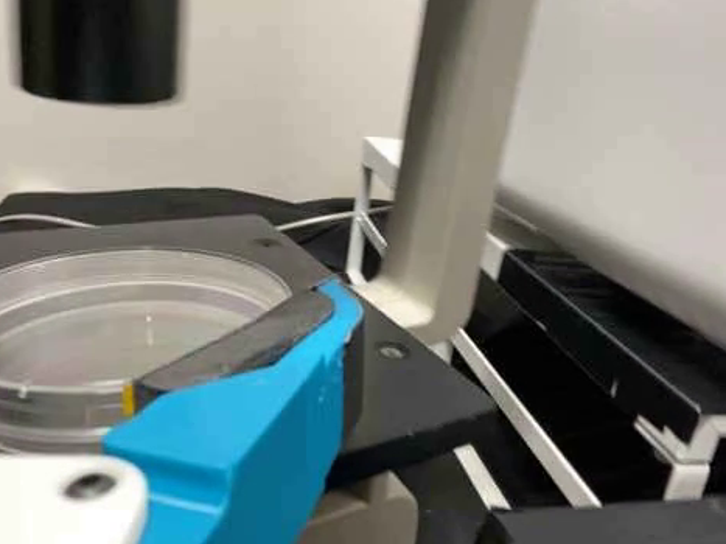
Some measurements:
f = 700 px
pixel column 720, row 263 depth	12.0 inches
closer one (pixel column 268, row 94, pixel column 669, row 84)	pixel column 669, row 84
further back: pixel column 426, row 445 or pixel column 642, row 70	pixel column 642, row 70
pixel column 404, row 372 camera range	8.6 inches
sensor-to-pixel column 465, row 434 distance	8.0 inches
